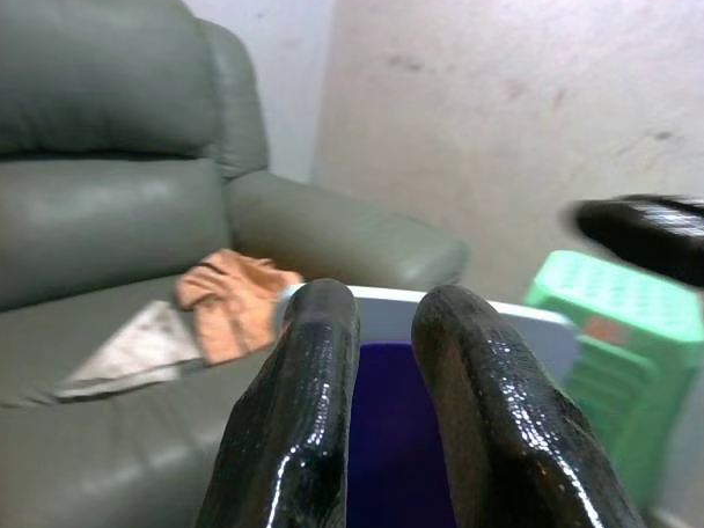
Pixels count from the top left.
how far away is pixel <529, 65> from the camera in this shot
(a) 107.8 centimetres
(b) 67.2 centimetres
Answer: (a) 107.8 centimetres
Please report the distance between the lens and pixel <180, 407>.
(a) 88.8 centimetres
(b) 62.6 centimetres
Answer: (b) 62.6 centimetres
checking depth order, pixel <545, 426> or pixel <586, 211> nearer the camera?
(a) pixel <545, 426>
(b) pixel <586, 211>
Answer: (a) pixel <545, 426>
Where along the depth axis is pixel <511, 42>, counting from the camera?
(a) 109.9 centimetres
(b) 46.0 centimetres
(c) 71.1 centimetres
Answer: (a) 109.9 centimetres
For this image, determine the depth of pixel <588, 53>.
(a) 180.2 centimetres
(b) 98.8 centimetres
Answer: (b) 98.8 centimetres
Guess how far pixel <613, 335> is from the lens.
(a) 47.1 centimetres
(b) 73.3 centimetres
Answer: (b) 73.3 centimetres
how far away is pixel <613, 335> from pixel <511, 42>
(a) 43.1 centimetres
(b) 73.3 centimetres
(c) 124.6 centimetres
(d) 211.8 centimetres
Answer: (b) 73.3 centimetres
